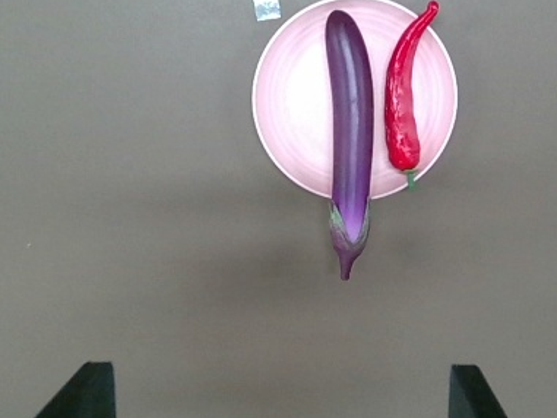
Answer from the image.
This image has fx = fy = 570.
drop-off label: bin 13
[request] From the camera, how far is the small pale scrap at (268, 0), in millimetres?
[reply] 541
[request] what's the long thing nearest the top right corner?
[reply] It's a red chili pepper.
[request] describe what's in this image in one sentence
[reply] A purple eggplant and a red chili pepper lie on a pink plate on a plain grey surface, with dark gripper tips at the bottom corners.
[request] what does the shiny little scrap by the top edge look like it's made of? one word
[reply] Foil
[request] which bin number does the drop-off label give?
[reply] The label gives bin 13.
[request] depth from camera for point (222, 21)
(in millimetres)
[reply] 547
